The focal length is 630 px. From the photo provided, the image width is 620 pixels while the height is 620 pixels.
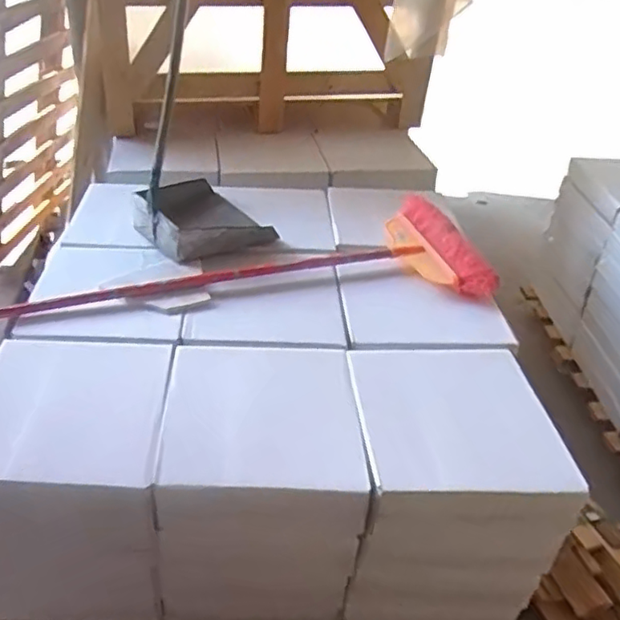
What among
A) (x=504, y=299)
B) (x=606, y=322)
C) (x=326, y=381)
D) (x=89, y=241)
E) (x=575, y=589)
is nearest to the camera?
(x=326, y=381)

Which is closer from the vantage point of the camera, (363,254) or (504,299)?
(363,254)

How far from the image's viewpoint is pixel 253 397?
3.656 ft

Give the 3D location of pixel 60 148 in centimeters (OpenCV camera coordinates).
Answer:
(-104.9, -67.9, 249.9)

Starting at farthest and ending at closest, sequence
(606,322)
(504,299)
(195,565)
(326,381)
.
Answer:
(504,299) > (606,322) > (326,381) > (195,565)

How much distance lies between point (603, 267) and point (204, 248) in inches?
44.41

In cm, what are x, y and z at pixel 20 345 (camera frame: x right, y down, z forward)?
(-55.6, 6.8, 115.3)

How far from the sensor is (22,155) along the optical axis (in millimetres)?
2205

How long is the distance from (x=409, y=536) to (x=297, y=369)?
334mm

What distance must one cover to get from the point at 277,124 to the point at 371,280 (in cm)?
98.7

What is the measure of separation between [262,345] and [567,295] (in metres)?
1.245

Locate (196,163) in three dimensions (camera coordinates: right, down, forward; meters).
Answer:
(-0.338, -0.438, 1.815)

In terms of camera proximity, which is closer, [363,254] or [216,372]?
[216,372]

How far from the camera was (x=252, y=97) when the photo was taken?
6.739ft

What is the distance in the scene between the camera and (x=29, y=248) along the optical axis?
7.416 ft

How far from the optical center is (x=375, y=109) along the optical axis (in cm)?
215.5

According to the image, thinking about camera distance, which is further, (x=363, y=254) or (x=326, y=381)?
(x=363, y=254)

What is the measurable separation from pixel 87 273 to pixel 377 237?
0.812 meters

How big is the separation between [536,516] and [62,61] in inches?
82.46

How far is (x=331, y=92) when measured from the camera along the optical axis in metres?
2.095

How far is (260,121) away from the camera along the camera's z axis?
210.8 centimetres

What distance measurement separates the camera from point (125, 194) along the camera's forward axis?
60.88 inches

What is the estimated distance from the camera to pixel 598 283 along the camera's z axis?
1882 millimetres
